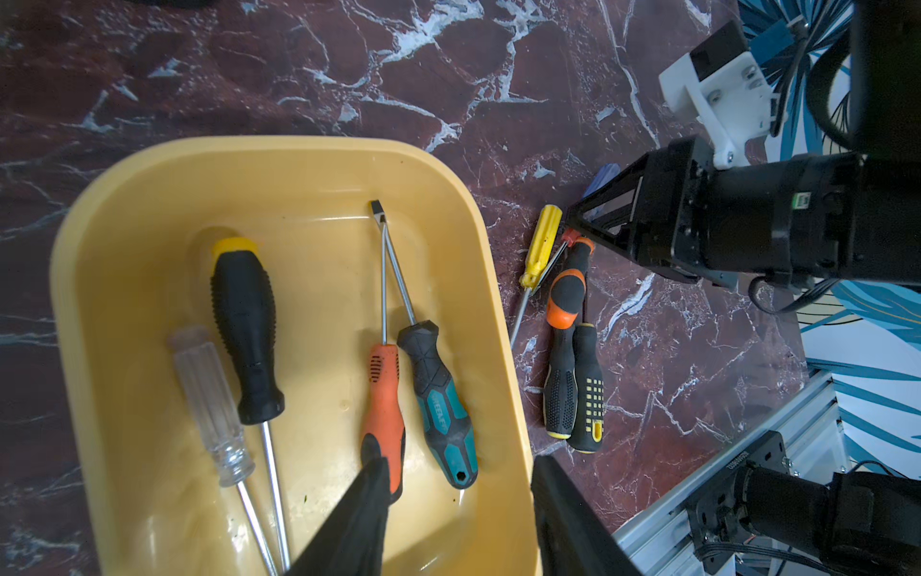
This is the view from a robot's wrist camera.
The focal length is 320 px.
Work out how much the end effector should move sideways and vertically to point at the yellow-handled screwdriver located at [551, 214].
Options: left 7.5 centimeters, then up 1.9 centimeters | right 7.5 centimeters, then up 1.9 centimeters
right 7.5 centimeters, then up 1.9 centimeters
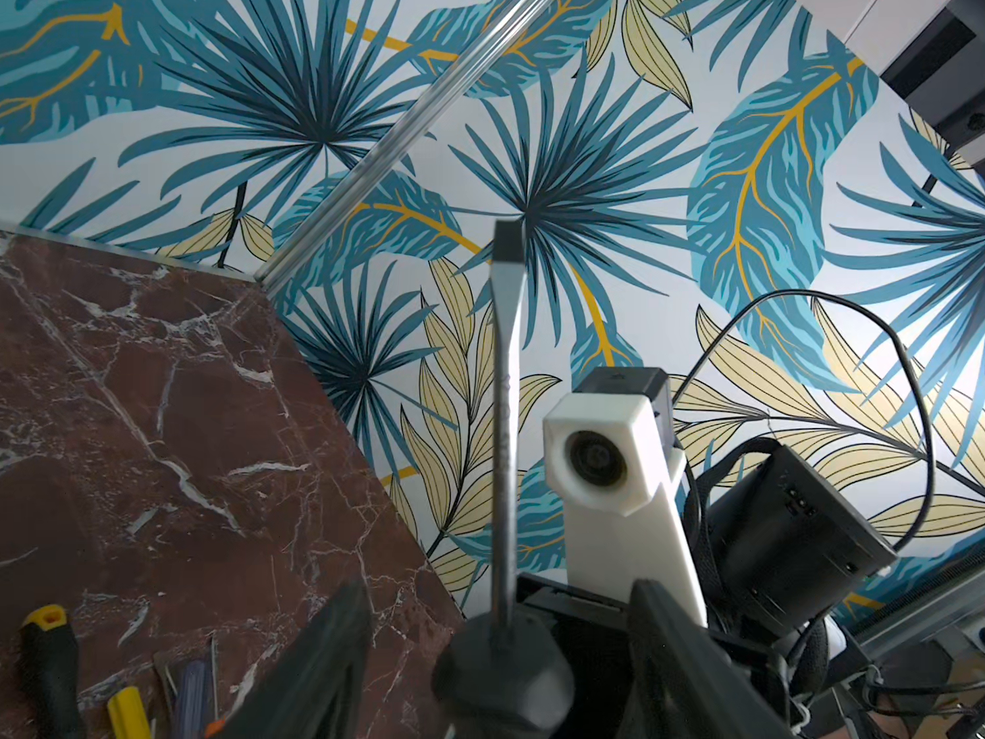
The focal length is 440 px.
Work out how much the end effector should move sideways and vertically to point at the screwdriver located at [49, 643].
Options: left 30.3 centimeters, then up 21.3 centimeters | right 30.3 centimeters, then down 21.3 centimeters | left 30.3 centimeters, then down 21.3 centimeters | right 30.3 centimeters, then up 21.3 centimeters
left 30.3 centimeters, then down 21.3 centimeters
